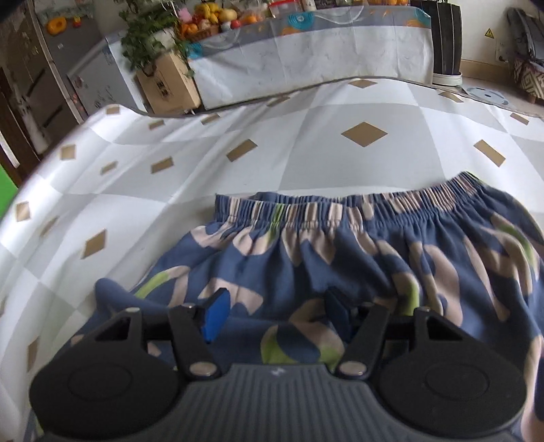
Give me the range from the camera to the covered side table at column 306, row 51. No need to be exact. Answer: about 96cm
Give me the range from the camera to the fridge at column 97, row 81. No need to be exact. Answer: about 105cm
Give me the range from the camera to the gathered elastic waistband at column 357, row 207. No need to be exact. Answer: about 19cm
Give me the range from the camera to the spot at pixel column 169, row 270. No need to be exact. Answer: about 21cm
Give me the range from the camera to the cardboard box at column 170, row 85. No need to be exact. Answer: about 109cm
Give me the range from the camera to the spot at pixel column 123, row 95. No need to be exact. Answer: about 112cm
